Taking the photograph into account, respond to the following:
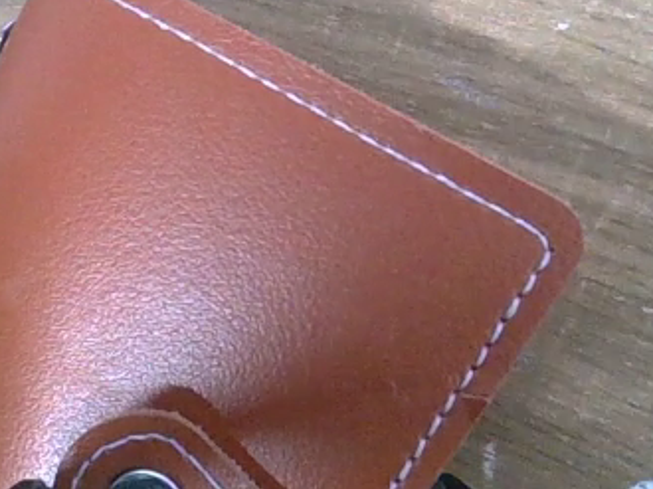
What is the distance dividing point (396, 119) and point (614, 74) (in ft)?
0.09

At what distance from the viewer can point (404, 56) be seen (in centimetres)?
9.8

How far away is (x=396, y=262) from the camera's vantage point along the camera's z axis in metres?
0.08

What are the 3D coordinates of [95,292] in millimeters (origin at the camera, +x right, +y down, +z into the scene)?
(-28, 6, 91)

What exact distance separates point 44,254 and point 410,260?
4.5 cm

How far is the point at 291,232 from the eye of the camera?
85mm

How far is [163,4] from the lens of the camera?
0.09m

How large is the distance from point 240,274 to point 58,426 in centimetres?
3.1

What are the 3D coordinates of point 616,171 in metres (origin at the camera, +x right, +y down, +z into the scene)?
(0.032, -0.008, 0.091)

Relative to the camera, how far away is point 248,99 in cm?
8.6

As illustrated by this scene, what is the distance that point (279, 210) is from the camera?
0.09 meters

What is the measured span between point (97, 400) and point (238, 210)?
0.096ft

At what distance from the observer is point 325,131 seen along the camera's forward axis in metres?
0.08

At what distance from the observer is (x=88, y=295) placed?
91mm

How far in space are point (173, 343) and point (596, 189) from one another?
52mm

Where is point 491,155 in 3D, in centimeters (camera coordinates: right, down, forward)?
(1.9, -1.1, 9.5)

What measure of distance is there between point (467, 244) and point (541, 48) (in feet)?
0.09

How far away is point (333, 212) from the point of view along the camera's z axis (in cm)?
8.5
